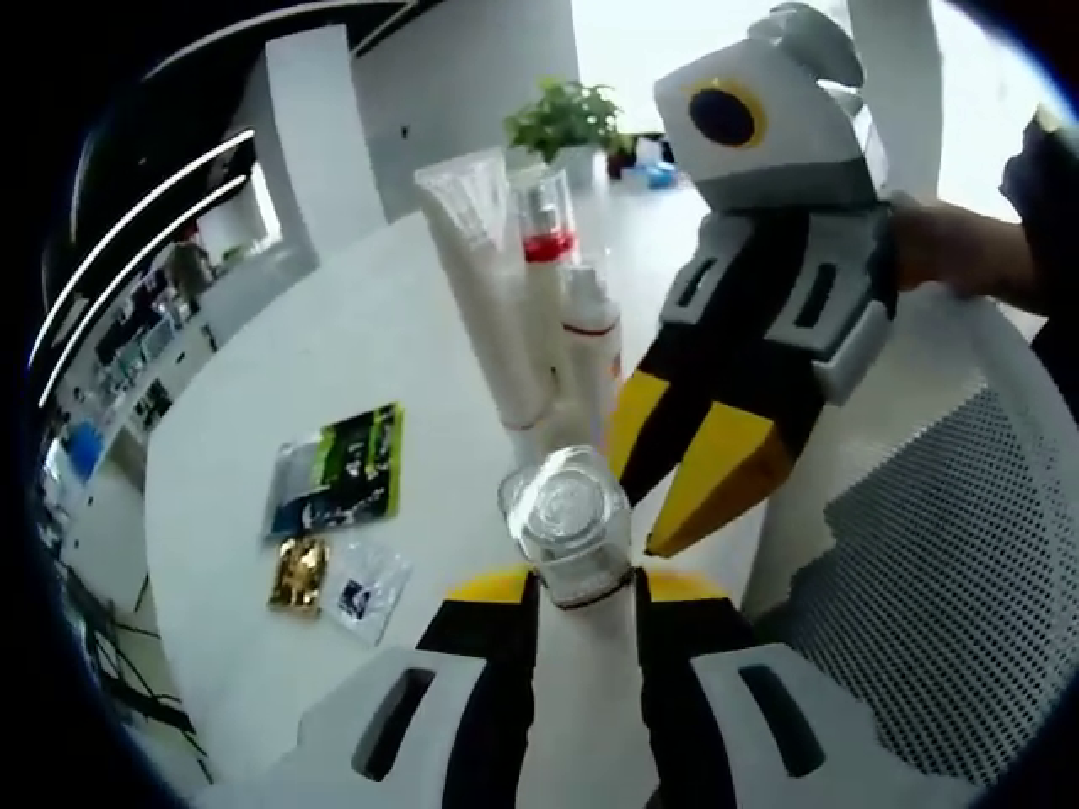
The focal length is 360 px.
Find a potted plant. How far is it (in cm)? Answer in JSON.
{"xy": [567, 125], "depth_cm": 75.5}
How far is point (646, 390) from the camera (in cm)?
11.5
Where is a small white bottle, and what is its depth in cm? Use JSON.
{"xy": [590, 312], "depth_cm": 18.5}
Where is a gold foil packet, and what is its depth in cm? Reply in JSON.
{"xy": [300, 557], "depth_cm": 19.6}
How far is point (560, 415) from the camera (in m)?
0.242
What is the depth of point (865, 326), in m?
0.069
